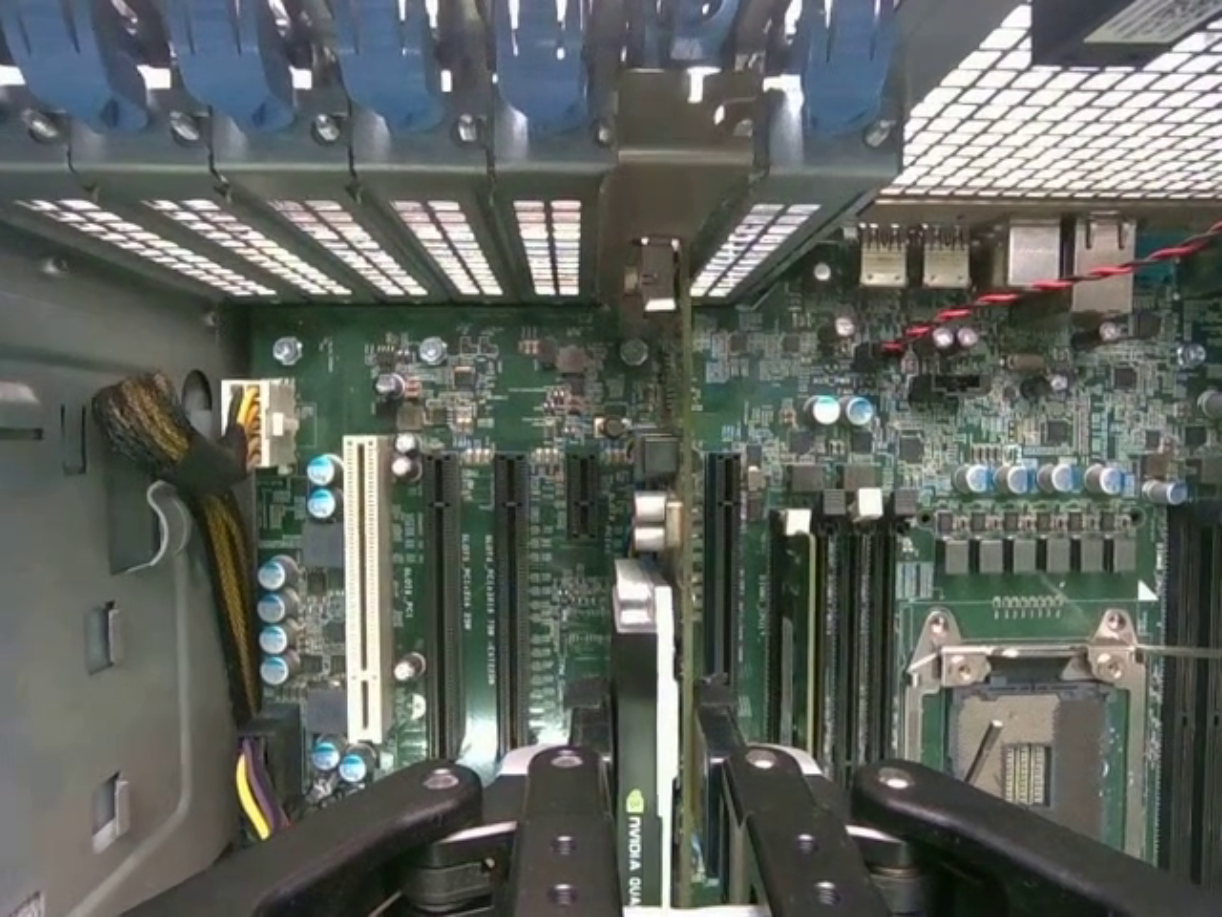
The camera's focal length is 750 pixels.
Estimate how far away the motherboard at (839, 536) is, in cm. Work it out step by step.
Physical size ≈ 27.4 cm
Opposite edges: (257, 501), (1168, 557)
Size in the image = √((1168 − 257)² + (557 − 501)²) = 913 px
Distance from the camera = focal length × physical size / size in the image = 750 × 27.4 / 913 = 22.5 cm
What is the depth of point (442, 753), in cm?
21.8
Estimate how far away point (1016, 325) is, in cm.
22.3
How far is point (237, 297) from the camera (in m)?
0.202
